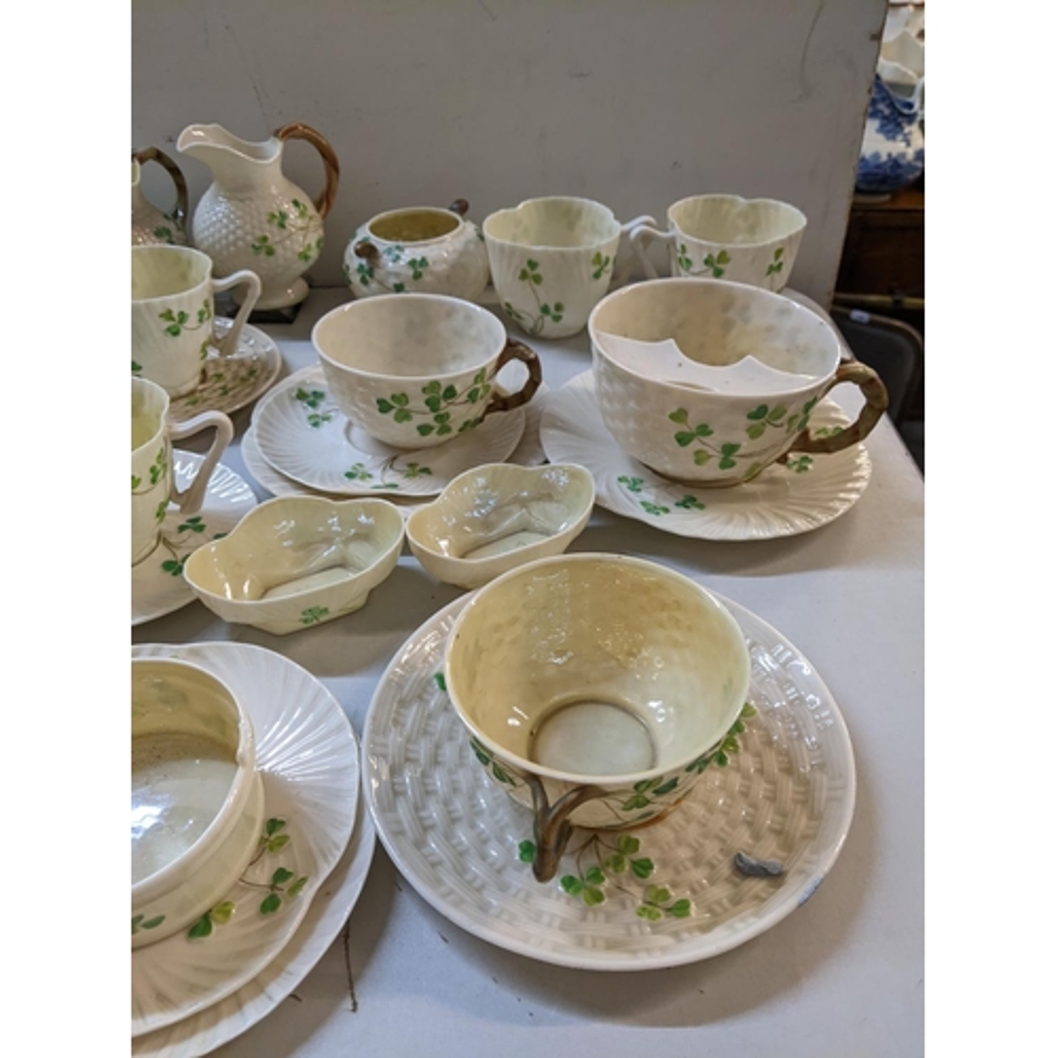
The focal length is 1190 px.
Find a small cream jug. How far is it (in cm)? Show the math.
Pixel: (259, 208)
Edges: (219, 125), (295, 303)
Span in pixels = √((295 - 219)² + (303 - 125)²) = 194 px
Real span ≈ 10.1 cm
Depth = focal length × real span / span in pixels = 1190 × 10.1 / 194 = 62.0 cm
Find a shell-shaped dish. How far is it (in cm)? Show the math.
Pixel: (299, 561)
Edges: (195, 591), (403, 532)
Span in pixels = √((403 - 195)² + (591 - 532)²) = 216 px
Real span ≈ 8.2 cm
Depth = focal length × real span / span in pixels = 1190 × 8.2 / 216 = 45.2 cm
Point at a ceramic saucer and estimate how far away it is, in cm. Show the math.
Pixel: (625, 870)
Edges: (375, 819), (849, 824)
Span in pixels = √((849 - 375)² + (824 - 819)²) = 474 px
Real span ≈ 14.3 cm
Depth = focal length × real span / span in pixels = 1190 × 14.3 / 474 = 35.9 cm
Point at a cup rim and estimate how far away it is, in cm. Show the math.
Pixel: (602, 777)
Edges: (445, 669), (750, 673)
Span in pixels = √((750 - 445)² + (673 - 669)²) = 305 px
Real span ≈ 8.5 cm
Depth = focal length × real span / span in pixels = 1190 × 8.5 / 305 = 33.2 cm
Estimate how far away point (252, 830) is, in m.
0.352
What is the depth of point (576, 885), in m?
0.348
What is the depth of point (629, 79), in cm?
65.2
